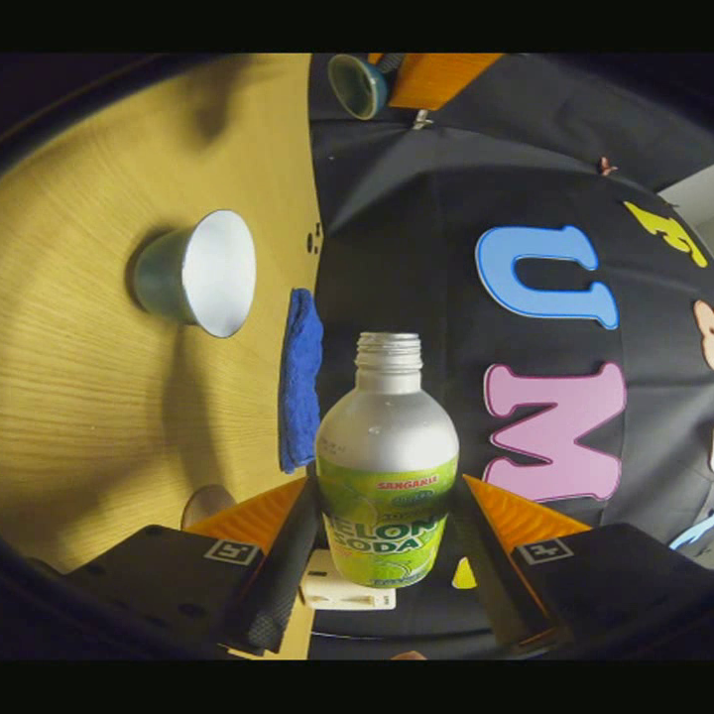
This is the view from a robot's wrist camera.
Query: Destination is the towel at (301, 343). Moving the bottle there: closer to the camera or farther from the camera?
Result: farther
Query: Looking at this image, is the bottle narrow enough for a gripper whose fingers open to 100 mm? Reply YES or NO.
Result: YES.
